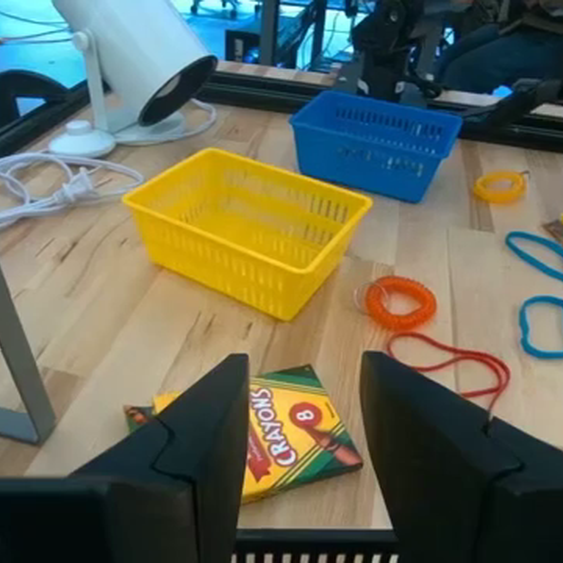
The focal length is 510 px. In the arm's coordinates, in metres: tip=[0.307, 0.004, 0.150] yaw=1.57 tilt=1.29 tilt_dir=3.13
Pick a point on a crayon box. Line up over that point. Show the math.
Crayon box: pixel (285, 438)
Where the gripper would land: below the image
Offset right in the image ≈ 0.008 m
Offset up in the image ≈ 0.093 m
Image right, in the arm's axes = (cos(yaw), sin(yaw)) = (cos(1.57), sin(1.57)) = (0.001, 1.000)
Image up, in the arm's axes = (-sin(yaw), cos(yaw)) = (-1.000, 0.001)
Move = offset right × image right + offset up × image up = 0.008 × (0.001, 1.000) + 0.093 × (-1.000, 0.001) = (-0.093, 0.008) m
Goal = tip + move = (0.307, 0.004) + (-0.093, 0.008) = (0.214, 0.012) m
Distance to move = √((-0.093)² + 0.008²) = 0.093 m
Lined up before moving (within 0.02 m)? 0.093 ≥ 0.02, so no
